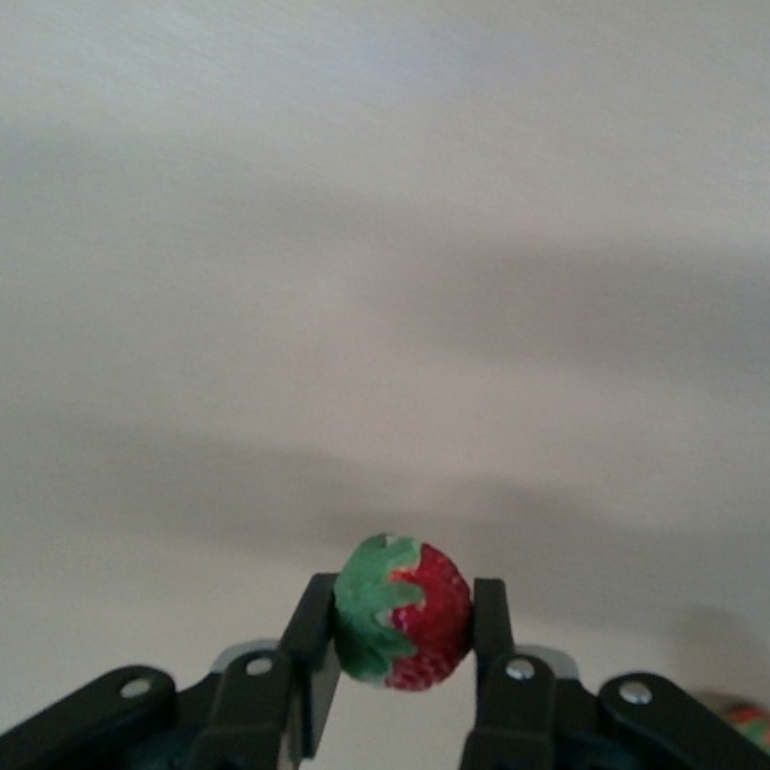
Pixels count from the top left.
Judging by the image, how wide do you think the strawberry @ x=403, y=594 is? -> 2.8 centimetres
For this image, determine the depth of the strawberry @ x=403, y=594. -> 13.3 centimetres
